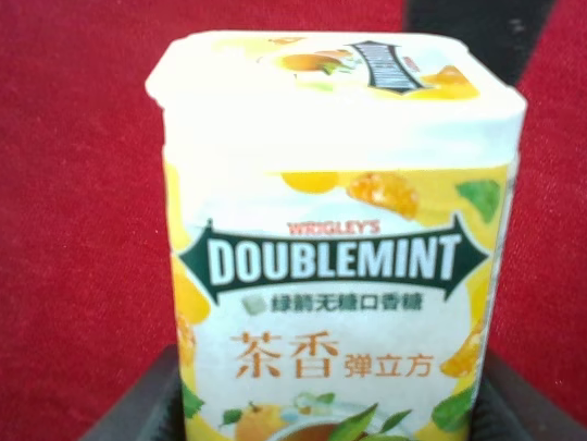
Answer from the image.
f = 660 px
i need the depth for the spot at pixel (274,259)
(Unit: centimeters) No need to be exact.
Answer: 8 cm
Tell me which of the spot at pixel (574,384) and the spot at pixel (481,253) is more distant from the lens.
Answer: the spot at pixel (574,384)
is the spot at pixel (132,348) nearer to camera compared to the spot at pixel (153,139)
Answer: yes
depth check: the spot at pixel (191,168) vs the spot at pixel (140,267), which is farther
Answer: the spot at pixel (140,267)
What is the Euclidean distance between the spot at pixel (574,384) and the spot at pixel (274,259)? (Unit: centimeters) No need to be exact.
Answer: 32 cm
